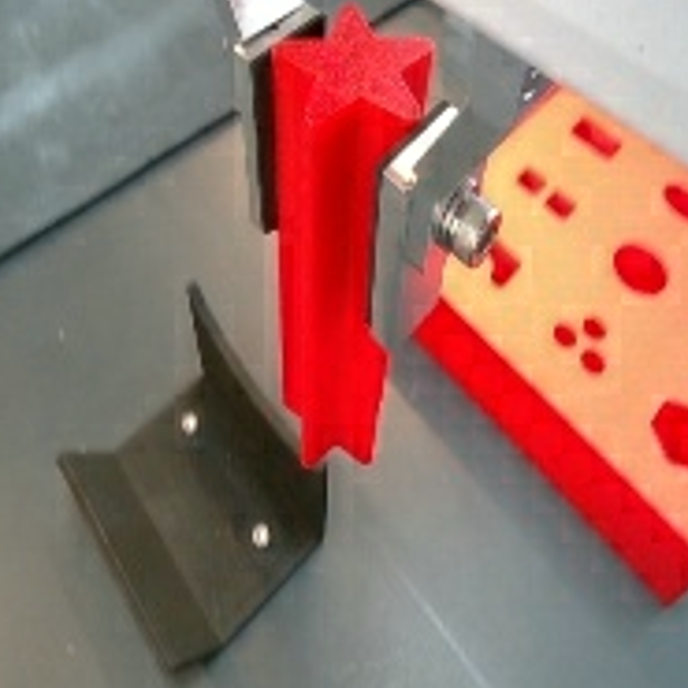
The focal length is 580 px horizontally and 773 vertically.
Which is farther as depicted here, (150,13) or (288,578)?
(150,13)

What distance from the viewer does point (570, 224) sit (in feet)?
1.355

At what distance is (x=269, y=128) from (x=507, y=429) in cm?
29.2

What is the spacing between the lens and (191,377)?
1.307 feet

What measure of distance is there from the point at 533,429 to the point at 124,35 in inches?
15.57

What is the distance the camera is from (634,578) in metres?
0.351

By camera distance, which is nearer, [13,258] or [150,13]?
[13,258]

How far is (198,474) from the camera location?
0.358 metres

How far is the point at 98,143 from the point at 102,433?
0.640ft

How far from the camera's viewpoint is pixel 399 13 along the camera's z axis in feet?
2.004

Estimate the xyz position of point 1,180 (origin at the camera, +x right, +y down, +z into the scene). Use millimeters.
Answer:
(-263, -95, 432)

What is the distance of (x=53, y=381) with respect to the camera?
15.36 inches

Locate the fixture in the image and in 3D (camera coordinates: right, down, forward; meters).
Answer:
(198,489), at (-0.090, 0.067, 0.353)

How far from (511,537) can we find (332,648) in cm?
12.1

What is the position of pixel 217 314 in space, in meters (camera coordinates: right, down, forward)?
(-0.093, -0.016, 0.424)

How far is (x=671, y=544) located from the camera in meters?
0.321

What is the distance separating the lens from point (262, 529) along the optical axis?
13.33 inches

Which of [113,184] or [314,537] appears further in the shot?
[113,184]
